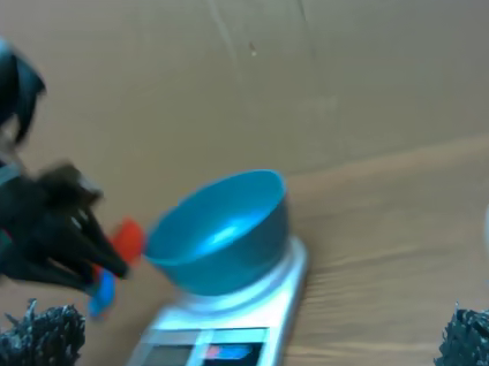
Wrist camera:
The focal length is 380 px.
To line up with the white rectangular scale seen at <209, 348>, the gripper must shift left.
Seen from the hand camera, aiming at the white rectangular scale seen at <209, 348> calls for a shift down.
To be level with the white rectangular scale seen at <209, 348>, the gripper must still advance 7.2 inches.
